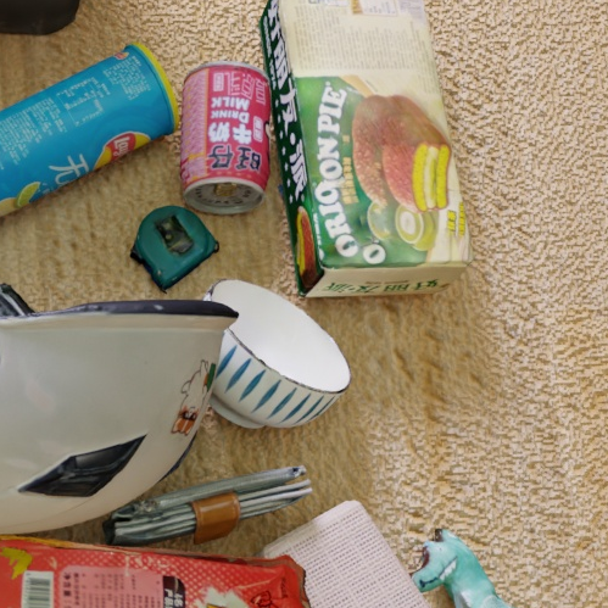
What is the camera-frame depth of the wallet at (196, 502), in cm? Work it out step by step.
Opposite edges: (104, 538), (311, 485)
Real span across the line of sight ≈ 14.1 cm
Span in pixels = sqrt((311 - 104)^2 + (538 - 485)^2) = 214 px
Focal length ≈ 1120 px
Depth = focal length * real span / span in pixels = 1120 * 14.1 / 214 = 73.8 cm
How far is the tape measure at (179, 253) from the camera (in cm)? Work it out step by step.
Opposite edges: (140, 264), (198, 217)
Real span across the line of sight ≈ 5.5 cm
Span in pixels = sqrt((198 - 140)^2 + (264 - 217)^2) = 75 px
Depth = focal length * real span / span in pixels = 1120 * 5.5 / 75 = 82.1 cm
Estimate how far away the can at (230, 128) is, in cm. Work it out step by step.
Opposite edges: (224, 61), (224, 215)
Real span across the line of sight ≈ 11.3 cm
Span in pixels = 215 - 61 = 154 px
Depth = focal length * real span / span in pixels = 1120 * 11.3 / 154 = 82.2 cm
